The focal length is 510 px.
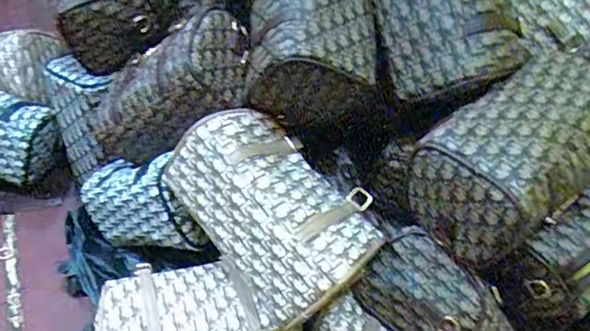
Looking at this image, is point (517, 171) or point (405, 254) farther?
point (405, 254)

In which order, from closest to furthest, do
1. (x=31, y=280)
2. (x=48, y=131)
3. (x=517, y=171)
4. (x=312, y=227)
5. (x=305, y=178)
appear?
(x=517, y=171) < (x=312, y=227) < (x=305, y=178) < (x=31, y=280) < (x=48, y=131)

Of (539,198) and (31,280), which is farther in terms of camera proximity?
(31,280)

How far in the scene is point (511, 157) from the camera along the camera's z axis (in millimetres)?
458

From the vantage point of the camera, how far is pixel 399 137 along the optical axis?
599 mm

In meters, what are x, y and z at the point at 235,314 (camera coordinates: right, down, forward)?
(-0.068, 0.170, 0.573)

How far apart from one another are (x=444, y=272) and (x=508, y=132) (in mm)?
177

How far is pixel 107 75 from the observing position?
77.7 cm

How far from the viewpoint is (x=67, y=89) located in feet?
2.560

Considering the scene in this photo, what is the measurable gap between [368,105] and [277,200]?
6.10 inches

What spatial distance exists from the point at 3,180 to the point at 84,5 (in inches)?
13.22

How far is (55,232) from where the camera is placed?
0.791 meters

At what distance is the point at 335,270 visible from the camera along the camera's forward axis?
1.613ft

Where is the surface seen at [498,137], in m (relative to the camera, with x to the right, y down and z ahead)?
(0.182, -0.024, 0.475)

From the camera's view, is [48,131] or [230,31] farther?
[48,131]

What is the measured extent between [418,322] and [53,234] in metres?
0.567

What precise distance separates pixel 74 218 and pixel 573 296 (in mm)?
666

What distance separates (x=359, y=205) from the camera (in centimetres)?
59.4

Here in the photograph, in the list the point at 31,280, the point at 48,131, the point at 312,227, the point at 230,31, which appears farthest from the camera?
the point at 48,131

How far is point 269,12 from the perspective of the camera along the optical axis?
55.4 centimetres

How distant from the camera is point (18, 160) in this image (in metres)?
0.837

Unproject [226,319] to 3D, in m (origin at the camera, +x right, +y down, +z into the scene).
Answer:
(-0.078, 0.174, 0.568)

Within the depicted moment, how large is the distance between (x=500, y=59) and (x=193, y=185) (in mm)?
342
